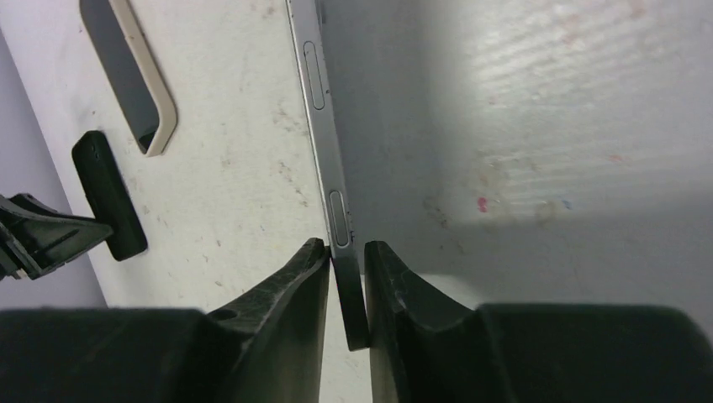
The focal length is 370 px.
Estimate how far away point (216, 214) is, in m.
0.27
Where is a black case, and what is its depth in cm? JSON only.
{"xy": [100, 176], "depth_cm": 42.3}
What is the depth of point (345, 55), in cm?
15.0
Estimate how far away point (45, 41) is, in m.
0.48
